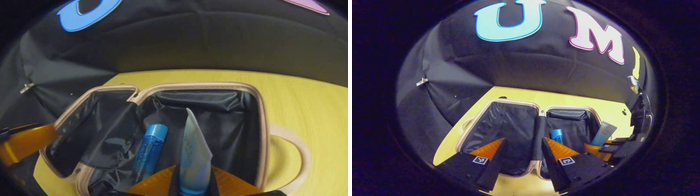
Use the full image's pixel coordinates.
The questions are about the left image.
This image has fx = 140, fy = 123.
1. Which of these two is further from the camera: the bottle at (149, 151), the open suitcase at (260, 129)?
bottle
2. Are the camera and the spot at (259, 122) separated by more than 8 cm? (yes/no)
Yes.
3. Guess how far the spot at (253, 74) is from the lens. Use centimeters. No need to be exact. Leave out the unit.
33
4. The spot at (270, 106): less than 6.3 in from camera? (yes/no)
No.
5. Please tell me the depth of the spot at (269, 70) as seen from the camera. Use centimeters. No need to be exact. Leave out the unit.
31
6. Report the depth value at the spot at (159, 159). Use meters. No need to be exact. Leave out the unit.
0.21
